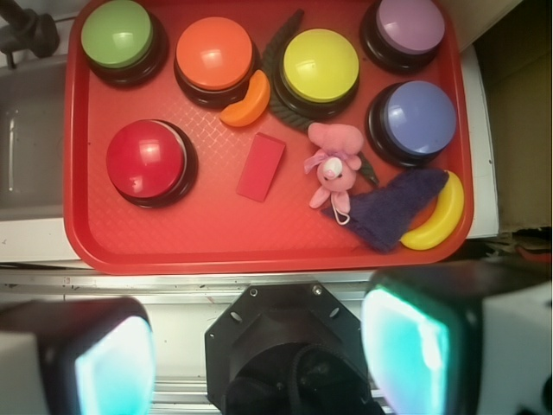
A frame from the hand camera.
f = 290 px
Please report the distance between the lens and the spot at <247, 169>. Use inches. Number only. 10.9
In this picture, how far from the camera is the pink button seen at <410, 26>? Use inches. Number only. 10.3
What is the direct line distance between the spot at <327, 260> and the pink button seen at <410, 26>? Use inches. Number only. 9.6
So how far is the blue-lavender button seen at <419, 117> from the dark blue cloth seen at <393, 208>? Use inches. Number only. 3.5
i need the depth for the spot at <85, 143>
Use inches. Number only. 11.3
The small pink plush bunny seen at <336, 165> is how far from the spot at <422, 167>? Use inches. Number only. 4.2
